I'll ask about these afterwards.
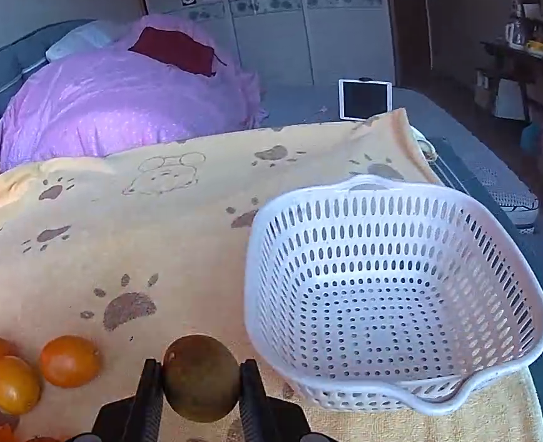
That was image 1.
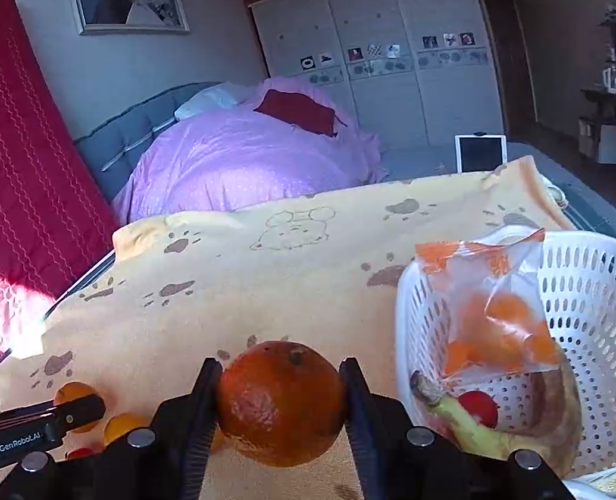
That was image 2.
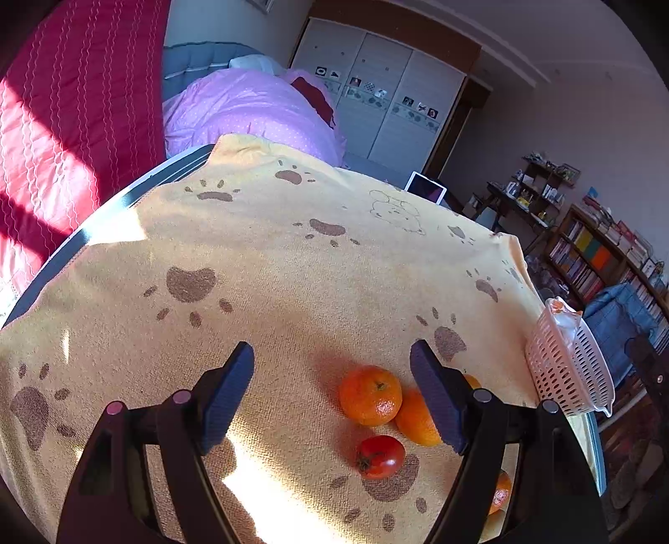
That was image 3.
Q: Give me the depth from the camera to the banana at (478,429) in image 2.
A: 0.12 metres
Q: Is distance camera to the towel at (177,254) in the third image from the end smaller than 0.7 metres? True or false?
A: true
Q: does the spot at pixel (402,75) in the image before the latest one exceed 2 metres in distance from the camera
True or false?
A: true
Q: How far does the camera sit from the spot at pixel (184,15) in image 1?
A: 3.41 metres
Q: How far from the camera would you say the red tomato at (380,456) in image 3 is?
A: 0.12 metres
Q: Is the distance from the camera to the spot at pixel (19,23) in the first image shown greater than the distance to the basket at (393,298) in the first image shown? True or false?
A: true
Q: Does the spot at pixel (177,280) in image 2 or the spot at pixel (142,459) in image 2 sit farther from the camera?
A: the spot at pixel (177,280) in image 2
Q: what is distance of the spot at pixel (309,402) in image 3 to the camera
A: 0.15 metres
